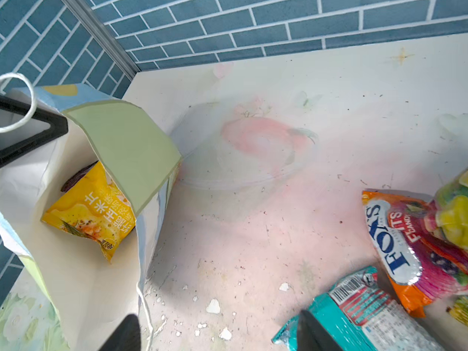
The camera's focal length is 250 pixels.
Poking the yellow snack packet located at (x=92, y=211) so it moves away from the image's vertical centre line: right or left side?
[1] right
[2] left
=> [1]
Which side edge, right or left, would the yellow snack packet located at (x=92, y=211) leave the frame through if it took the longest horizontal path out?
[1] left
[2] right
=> [2]
